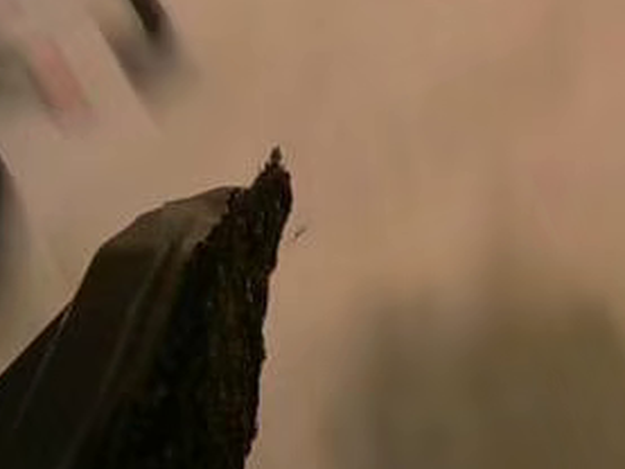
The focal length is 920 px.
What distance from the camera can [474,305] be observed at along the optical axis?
25.4 cm

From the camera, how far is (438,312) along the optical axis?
10.01 inches

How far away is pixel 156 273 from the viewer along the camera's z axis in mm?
77

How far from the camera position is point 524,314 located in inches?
9.95

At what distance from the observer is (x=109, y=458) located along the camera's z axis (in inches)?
2.51

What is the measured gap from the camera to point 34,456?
6.5 centimetres

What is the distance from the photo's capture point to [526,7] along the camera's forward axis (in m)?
0.28
